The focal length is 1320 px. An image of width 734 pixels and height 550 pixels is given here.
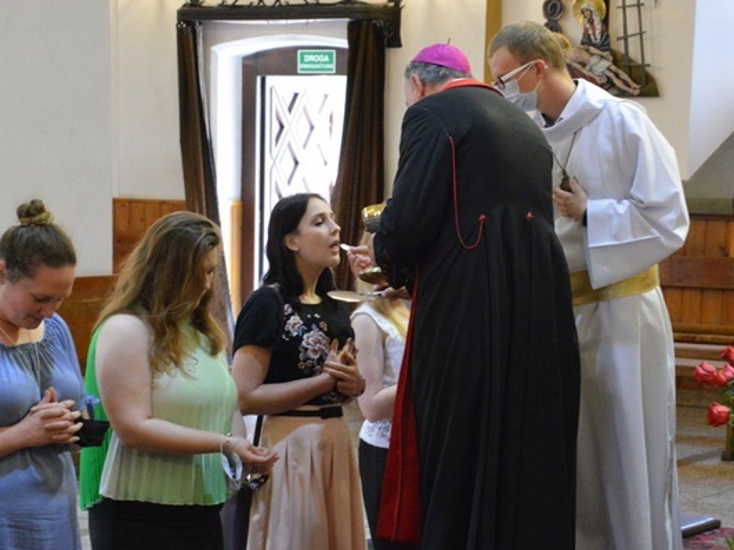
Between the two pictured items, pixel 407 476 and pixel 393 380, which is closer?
pixel 407 476

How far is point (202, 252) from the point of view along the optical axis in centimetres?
312

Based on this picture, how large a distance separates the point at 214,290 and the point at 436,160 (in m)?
0.65

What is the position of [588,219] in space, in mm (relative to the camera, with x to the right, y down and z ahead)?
(618, -156, 3683)

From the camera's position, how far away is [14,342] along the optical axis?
113 inches

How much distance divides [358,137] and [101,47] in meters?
4.63

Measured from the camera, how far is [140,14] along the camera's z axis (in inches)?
461

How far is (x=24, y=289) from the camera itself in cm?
282

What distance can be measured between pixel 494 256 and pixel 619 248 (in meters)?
0.57

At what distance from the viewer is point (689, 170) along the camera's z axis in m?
10.0

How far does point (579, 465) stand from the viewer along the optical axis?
3.76 m

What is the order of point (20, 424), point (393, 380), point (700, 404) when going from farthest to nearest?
1. point (700, 404)
2. point (393, 380)
3. point (20, 424)

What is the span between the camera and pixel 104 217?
6603 millimetres

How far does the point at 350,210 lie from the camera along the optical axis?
36.2 ft

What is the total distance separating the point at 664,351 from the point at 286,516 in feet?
3.91

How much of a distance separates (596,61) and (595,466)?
6782 mm

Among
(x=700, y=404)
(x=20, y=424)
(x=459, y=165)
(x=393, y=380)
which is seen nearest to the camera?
(x=20, y=424)

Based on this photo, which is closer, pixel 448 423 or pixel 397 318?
pixel 448 423

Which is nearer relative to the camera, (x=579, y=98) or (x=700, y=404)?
(x=579, y=98)

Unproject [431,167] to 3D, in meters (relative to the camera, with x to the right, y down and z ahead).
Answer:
(0.16, -0.26, 3.26)

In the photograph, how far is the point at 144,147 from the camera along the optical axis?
11.9 meters

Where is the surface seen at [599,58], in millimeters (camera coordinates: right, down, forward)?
(1766, -1645, 10048)

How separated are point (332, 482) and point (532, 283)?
0.92 m
